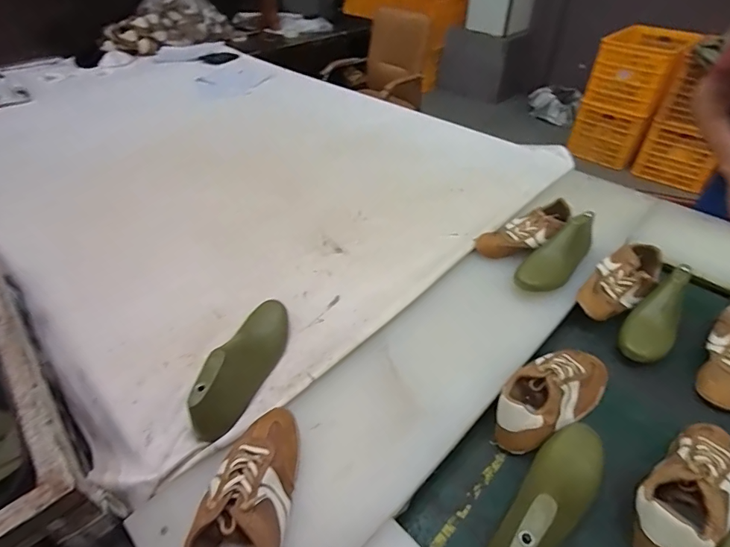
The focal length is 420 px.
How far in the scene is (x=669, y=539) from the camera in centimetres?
51.4

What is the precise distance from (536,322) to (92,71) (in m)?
2.172

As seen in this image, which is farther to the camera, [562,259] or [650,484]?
[562,259]

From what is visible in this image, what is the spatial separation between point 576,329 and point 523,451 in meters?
0.301

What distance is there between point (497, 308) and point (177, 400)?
1.941ft

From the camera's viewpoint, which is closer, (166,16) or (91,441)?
(91,441)

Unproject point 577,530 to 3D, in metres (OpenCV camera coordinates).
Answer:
(0.293, 0.356, 0.582)

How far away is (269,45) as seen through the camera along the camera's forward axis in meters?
2.389

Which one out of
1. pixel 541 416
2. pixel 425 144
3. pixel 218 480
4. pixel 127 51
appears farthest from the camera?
pixel 127 51

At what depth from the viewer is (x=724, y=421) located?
2.330 feet

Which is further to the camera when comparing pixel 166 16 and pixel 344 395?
pixel 166 16

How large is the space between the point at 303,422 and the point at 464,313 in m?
0.358

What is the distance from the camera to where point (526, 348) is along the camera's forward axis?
0.758 metres

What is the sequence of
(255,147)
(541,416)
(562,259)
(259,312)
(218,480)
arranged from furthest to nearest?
(255,147) → (562,259) → (259,312) → (541,416) → (218,480)

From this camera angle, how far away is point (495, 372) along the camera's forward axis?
69.7 cm

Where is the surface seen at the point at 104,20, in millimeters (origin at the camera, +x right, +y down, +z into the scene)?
(-1265, -1226, 2032)

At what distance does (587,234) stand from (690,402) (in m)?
0.365

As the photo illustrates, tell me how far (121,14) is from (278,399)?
2.292 metres

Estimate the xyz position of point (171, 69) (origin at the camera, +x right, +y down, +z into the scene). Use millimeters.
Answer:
(-958, -1007, 2073)

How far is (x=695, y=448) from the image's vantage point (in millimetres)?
601

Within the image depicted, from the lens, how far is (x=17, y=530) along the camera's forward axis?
0.449 m

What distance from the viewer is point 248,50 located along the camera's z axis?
2378 millimetres

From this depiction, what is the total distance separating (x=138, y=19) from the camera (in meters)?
2.000
